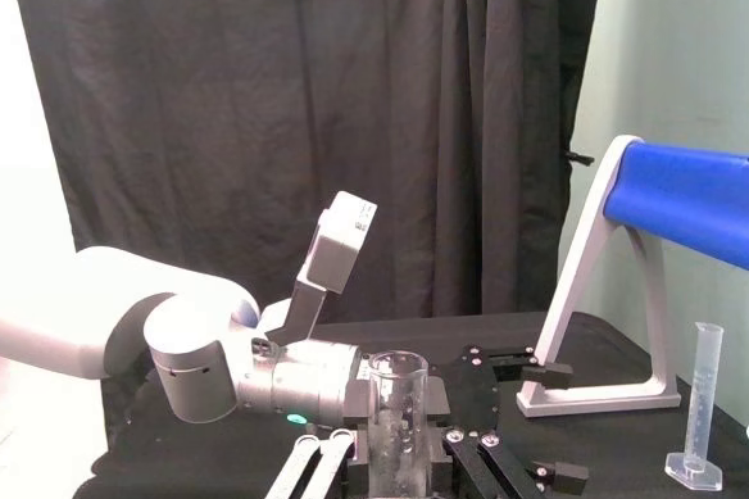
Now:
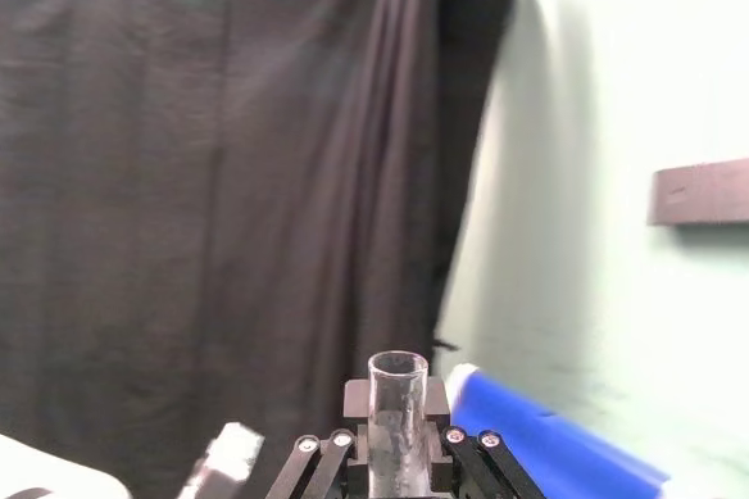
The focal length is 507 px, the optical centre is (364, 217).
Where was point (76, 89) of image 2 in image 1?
out of view
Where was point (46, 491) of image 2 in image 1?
[172, 294]
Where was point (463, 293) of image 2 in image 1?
[597, 99]
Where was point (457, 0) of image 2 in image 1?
out of view
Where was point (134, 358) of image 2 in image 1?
[259, 209]
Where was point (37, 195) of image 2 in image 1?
[136, 63]
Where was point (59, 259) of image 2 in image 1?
[171, 124]
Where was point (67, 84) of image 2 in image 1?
out of view
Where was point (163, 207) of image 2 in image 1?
[255, 52]
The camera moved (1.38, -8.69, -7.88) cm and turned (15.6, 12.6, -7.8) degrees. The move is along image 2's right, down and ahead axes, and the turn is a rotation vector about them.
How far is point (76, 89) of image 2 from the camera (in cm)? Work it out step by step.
Match in image 1: out of view, so can't triangulate
Estimated depth ≈ 122.5 cm
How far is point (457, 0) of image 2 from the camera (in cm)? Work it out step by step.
Match in image 1: out of view, so can't triangulate
Estimated depth ≈ 126.8 cm
